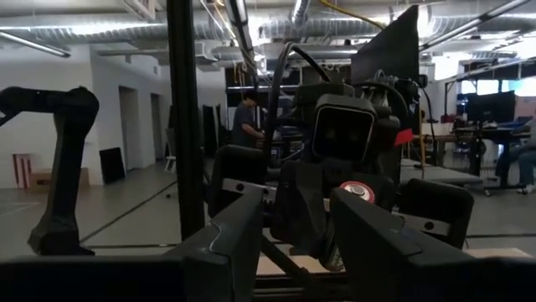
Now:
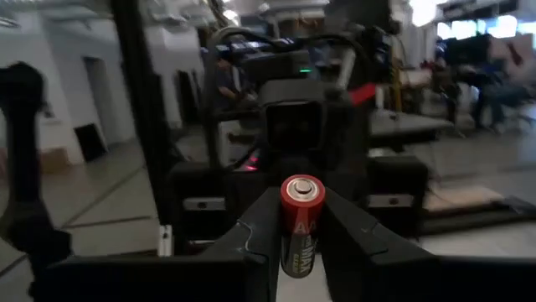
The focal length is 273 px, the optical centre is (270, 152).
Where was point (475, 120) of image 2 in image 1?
[500, 178]
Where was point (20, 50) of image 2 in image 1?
[66, 77]
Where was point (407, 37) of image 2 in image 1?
[430, 90]
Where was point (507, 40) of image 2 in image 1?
[531, 99]
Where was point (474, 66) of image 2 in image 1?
[498, 123]
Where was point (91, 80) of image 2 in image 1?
[123, 107]
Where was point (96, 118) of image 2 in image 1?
[121, 143]
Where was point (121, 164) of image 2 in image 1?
[137, 190]
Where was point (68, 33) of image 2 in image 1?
[110, 64]
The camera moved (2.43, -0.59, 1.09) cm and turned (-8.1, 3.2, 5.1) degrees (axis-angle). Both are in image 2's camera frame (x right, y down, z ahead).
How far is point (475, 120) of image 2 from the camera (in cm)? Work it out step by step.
In image 1: (500, 178)
Lens distortion: small
Corrected for the turn = (500, 178) rotated by (8.1, -3.2, -5.1) degrees = (475, 120)
Parallax in x = 475 - 475 = 0 px, too small to triangulate
Estimated depth ≈ 414.2 cm
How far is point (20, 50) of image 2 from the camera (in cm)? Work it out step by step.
In image 1: (66, 77)
Lens distortion: small
Corrected for the turn = (66, 77) rotated by (8.1, -3.2, -5.1) degrees = (22, 50)
Parallax in x = 22 - 20 = 2 px, too small to triangulate
Estimated depth ≈ 425.6 cm
